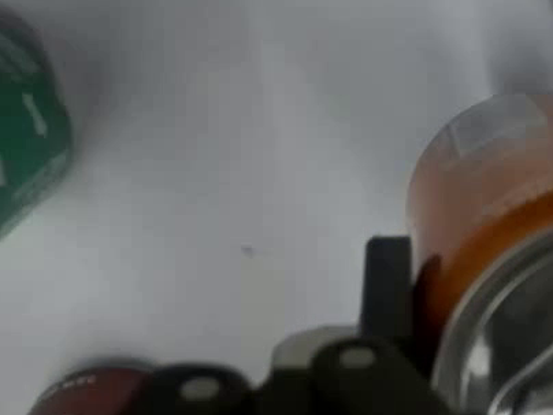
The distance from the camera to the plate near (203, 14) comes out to 27.0 cm.
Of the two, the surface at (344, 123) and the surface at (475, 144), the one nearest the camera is the surface at (475, 144).
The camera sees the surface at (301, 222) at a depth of 28.6 cm.
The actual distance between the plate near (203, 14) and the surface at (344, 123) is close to 4.8 cm.
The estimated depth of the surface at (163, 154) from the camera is 28.4 cm.
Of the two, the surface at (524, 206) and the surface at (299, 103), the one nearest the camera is the surface at (524, 206).
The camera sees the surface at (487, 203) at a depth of 15.5 cm.
